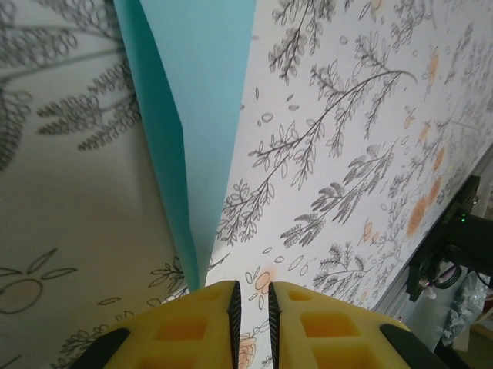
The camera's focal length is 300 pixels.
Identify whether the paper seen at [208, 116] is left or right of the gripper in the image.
Left
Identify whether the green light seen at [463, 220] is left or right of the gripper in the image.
Right
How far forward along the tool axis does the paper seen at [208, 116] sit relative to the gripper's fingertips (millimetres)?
9 millimetres
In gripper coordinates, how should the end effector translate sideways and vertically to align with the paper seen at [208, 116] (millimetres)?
12 millimetres left, 54 millimetres up
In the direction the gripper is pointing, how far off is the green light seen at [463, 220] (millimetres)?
230 millimetres
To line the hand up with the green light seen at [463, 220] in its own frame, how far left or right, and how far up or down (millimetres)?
251 millimetres right, 119 millimetres down
